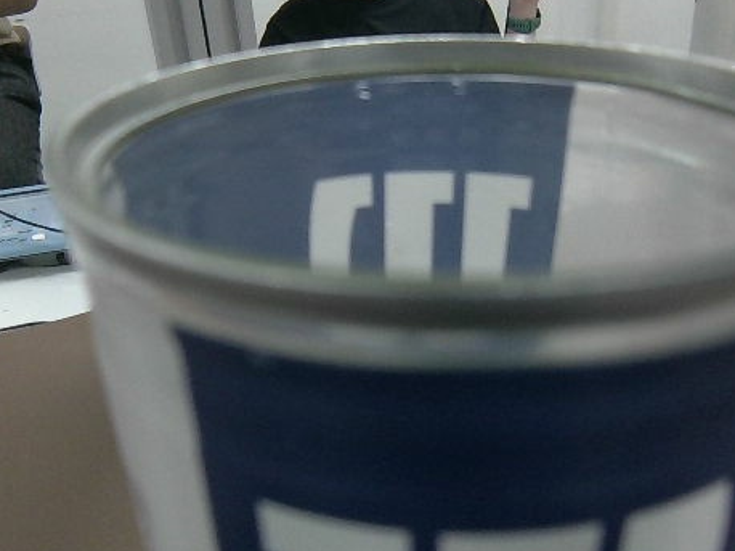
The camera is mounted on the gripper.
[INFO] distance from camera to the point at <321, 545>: 15 centimetres
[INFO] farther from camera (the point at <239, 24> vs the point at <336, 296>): The point at <239, 24>
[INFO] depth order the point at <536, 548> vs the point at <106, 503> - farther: The point at <106, 503>
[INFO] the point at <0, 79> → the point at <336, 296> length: 145 centimetres
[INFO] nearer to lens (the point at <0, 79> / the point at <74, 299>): The point at <74, 299>
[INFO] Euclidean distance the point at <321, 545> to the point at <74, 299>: 71 centimetres
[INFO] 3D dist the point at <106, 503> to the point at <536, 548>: 26 centimetres
